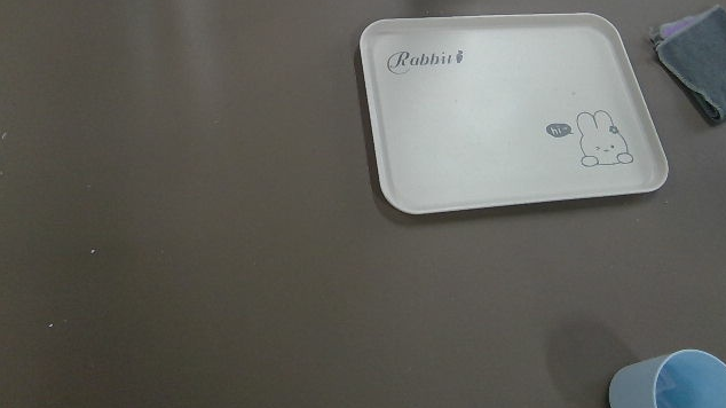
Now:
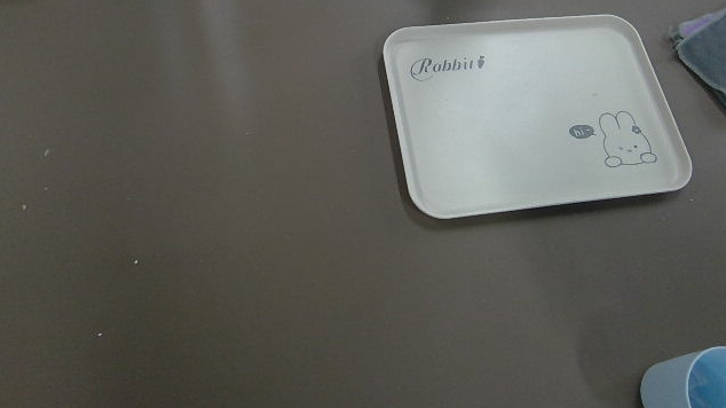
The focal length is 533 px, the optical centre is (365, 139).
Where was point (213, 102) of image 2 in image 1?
[182, 89]
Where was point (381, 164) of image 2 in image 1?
[354, 157]
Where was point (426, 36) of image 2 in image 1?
[404, 29]
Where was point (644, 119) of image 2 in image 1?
[622, 119]
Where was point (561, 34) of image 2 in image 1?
[541, 32]
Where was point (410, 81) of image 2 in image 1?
[386, 74]
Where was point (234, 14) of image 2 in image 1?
[207, 0]
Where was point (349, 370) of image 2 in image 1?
[312, 368]
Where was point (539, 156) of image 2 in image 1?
[515, 153]
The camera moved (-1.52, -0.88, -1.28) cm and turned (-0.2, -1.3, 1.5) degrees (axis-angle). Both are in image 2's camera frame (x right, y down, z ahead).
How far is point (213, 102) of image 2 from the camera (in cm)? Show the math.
In image 1: (182, 89)
Lens distortion: small
Corrected for the turn = (182, 89) rotated by (0.2, 1.3, -1.5) degrees = (194, 92)
Parallax in x = 194 - 213 = -19 px
Pixels from centre = 194 - 365 = -171 px
Depth = (focal length * move right - pixels from centre * move ahead) / parallax = (533 * (-1.52) - (-171) * (-1.28)) / (-19) = (-810.16 - 218.88) / (-19) = -1029.04 / (-19) = 54.2 cm
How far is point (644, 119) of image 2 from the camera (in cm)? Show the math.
In image 1: (622, 119)
Lens distortion: small
Corrected for the turn = (622, 119) rotated by (0.2, 1.3, -1.5) degrees = (636, 110)
Parallax in y = 110 - 119 = -9 px, too small to triangulate
Estimated depth: about 59.0 cm
